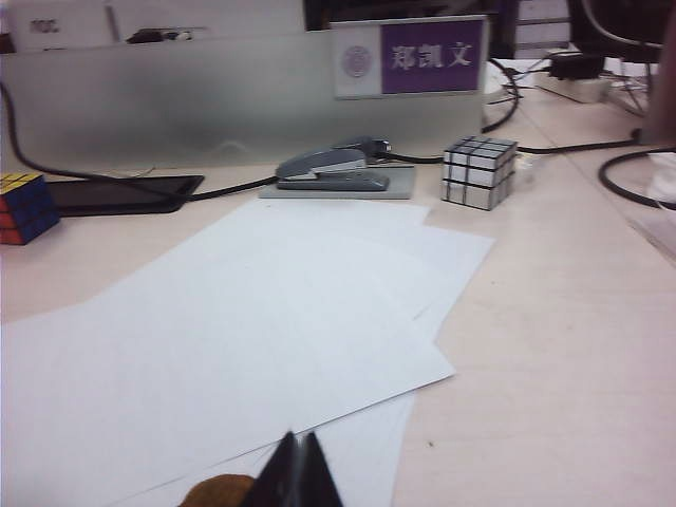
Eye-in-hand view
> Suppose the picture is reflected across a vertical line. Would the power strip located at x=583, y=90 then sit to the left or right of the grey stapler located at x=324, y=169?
left
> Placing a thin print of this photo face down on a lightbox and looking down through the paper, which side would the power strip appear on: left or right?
left
